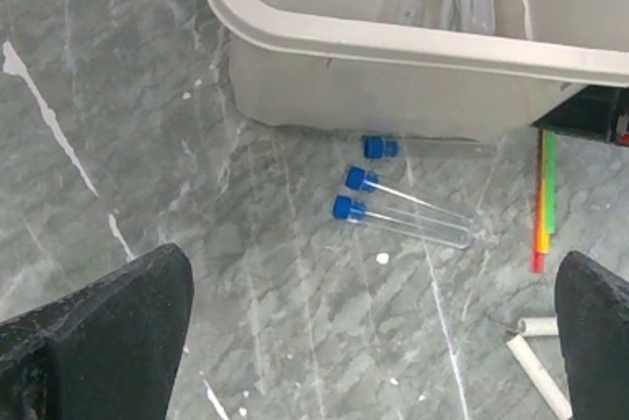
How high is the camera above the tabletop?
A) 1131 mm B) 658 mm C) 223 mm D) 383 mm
D
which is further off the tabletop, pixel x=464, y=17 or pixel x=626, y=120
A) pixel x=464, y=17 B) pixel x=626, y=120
B
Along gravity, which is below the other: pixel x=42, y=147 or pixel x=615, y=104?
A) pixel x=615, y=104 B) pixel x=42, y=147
B
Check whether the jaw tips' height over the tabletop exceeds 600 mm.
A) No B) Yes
A
